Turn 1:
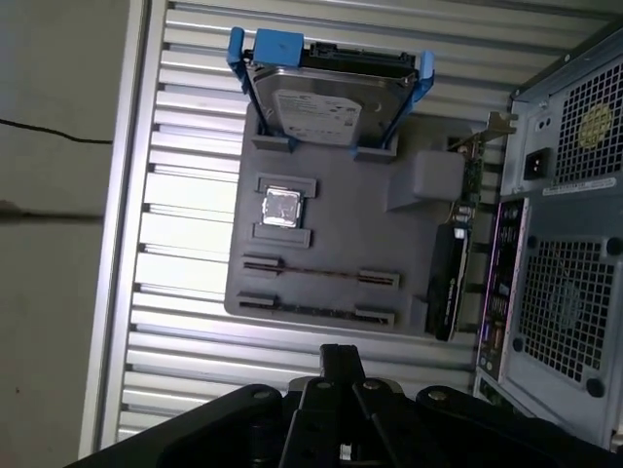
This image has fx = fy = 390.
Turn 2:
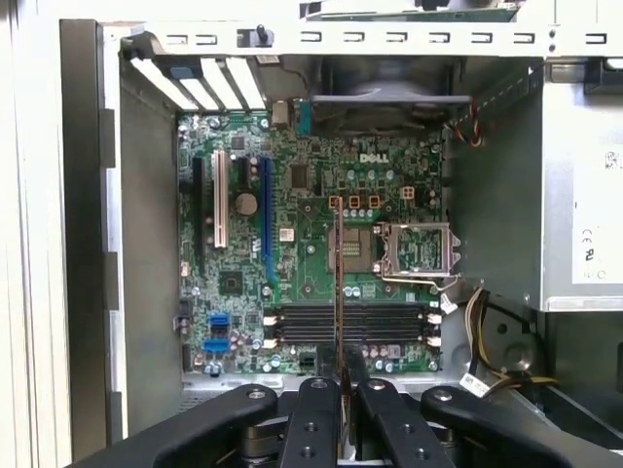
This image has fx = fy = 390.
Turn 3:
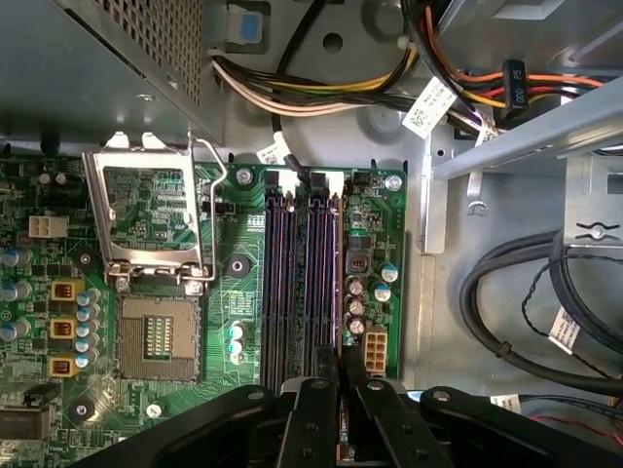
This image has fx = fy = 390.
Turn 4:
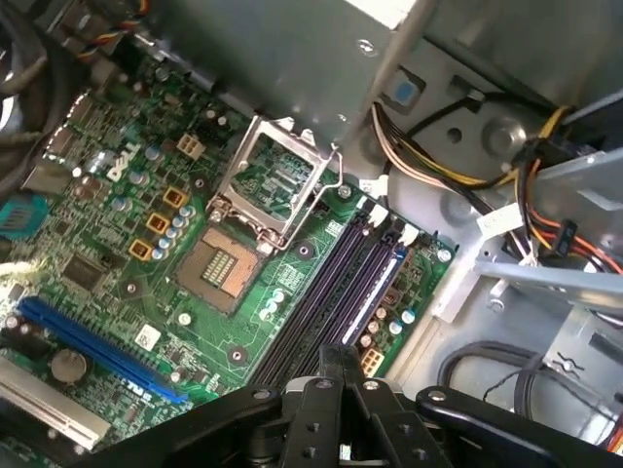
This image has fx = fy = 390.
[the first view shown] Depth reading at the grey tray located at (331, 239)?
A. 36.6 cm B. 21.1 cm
A. 36.6 cm
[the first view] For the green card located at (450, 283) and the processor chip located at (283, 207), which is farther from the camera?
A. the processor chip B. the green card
A. the processor chip
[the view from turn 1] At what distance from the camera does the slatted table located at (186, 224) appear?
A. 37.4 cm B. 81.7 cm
A. 37.4 cm
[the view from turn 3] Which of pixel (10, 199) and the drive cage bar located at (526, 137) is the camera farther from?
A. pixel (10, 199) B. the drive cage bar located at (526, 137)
A. pixel (10, 199)
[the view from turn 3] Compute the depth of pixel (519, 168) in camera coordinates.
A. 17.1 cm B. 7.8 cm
A. 17.1 cm
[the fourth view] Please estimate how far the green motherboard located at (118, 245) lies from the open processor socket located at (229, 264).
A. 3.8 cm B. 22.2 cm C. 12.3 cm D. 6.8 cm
D. 6.8 cm
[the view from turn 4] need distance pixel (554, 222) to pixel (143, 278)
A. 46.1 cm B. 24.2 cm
B. 24.2 cm
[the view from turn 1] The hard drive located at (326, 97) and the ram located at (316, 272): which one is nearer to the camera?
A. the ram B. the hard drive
B. the hard drive
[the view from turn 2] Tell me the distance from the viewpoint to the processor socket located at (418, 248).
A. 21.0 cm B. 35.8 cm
B. 35.8 cm
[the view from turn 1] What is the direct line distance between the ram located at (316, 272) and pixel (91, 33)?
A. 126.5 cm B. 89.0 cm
A. 126.5 cm
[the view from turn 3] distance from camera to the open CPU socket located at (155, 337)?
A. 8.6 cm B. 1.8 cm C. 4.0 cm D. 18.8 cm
D. 18.8 cm
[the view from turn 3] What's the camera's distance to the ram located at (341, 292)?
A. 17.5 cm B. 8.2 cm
A. 17.5 cm
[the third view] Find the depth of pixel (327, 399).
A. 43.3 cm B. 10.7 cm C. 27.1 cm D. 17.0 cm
B. 10.7 cm
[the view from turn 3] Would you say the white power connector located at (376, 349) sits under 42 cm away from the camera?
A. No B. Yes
B. Yes
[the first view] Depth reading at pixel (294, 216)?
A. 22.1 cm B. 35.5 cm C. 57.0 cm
B. 35.5 cm
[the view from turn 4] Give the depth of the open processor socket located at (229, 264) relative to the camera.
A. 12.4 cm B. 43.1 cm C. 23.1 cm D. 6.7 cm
C. 23.1 cm
